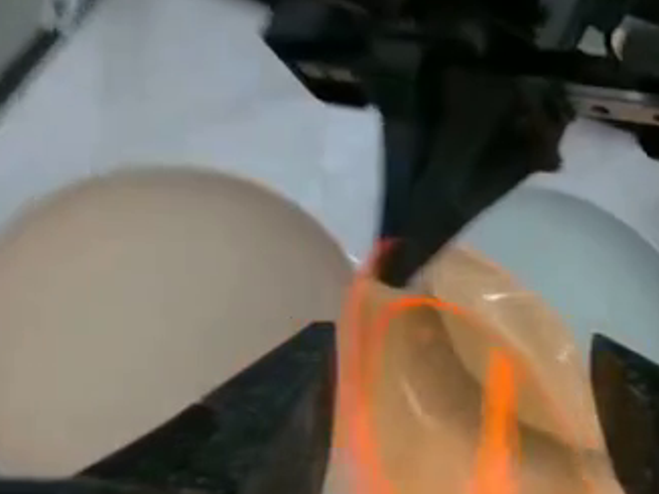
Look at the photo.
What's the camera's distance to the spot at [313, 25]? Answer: 25.8 centimetres from the camera.
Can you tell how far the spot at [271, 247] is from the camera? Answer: Looks like 37.7 centimetres.
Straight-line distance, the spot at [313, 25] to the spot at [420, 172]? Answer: About 8.7 centimetres apart.
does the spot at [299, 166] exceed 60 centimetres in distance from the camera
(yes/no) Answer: no
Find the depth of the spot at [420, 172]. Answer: Depth: 21.1 centimetres.
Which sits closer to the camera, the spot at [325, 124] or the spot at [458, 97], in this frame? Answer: Going with the spot at [458, 97].
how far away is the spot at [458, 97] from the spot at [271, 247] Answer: Around 19.1 centimetres, point to point.
